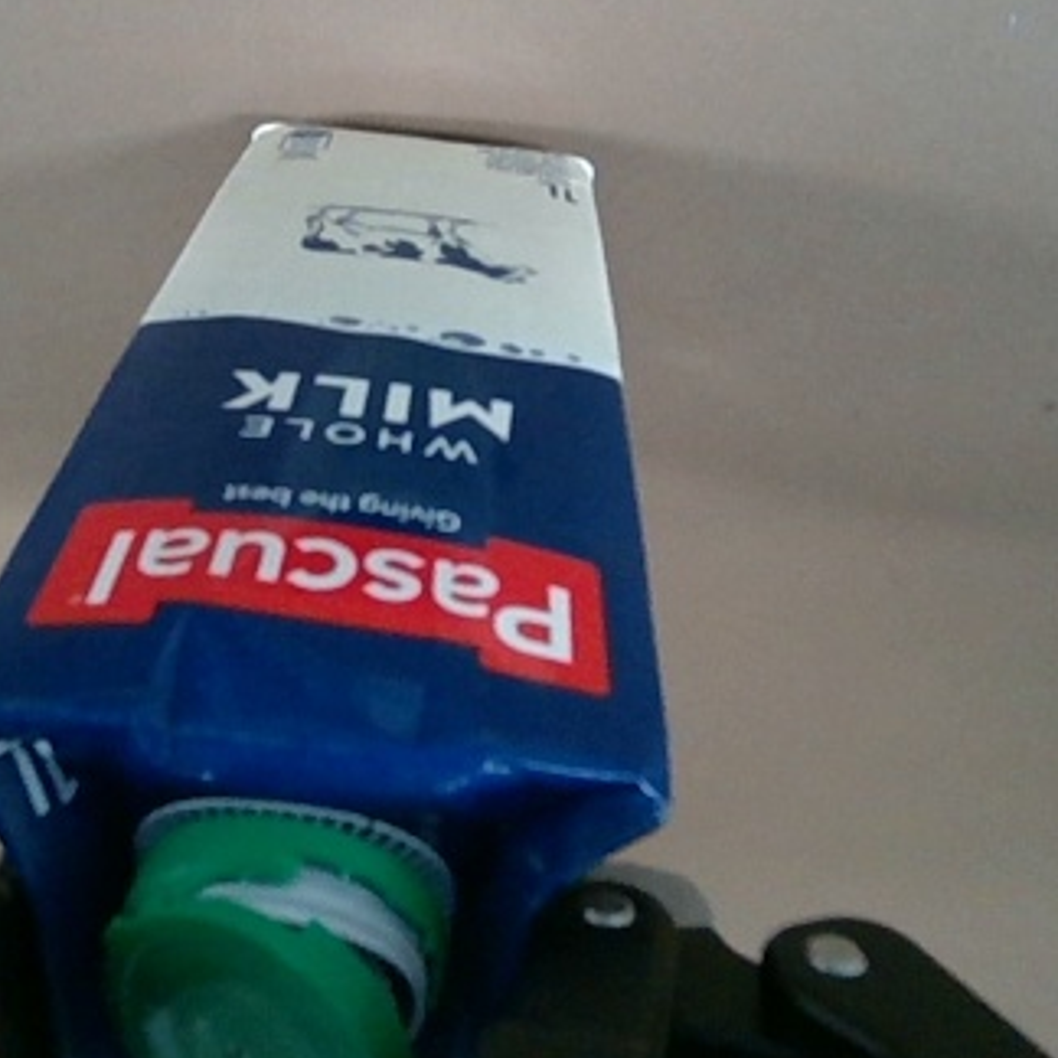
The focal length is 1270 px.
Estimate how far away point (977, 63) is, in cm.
28.2
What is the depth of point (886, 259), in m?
0.30
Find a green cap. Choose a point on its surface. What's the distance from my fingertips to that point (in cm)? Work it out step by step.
Where the fingertips would meet: pixel (316, 845), depth ≈ 16.4 cm
Green cap: pixel (266, 938), depth ≈ 11.0 cm
Ahead = object depth - fingertip depth = 11.0 - 16.4 = -5.4 cm
Right of the fingertips ≈ -0.1 cm
Down from the fingertips ≈ -1.2 cm
Total distance = sqrt(ahead^2 + right^2 + down^2) = sqrt((-5.4)^2 + (-0.1)^2 + (-1.2)^2) = 5.5 cm
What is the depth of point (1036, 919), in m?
0.41
